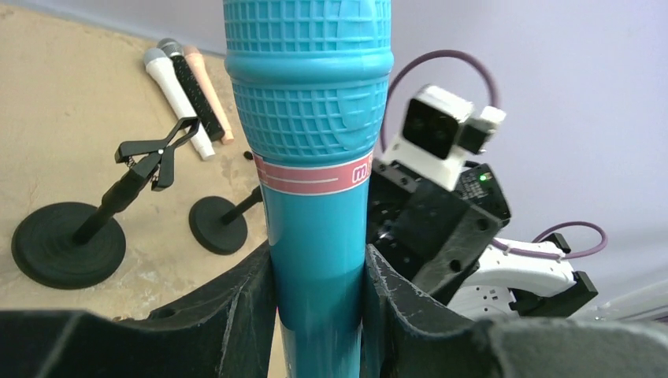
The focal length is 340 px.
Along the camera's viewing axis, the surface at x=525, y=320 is 3.4 centimeters out.
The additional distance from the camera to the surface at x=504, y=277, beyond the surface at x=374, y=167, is 15.6 centimeters.
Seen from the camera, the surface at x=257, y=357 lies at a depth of 10.1 centimeters.
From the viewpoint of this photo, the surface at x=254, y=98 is 8.3 centimeters away.
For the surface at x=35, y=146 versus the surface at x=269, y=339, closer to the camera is the surface at x=269, y=339.
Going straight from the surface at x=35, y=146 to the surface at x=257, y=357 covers 50.4 centimeters.
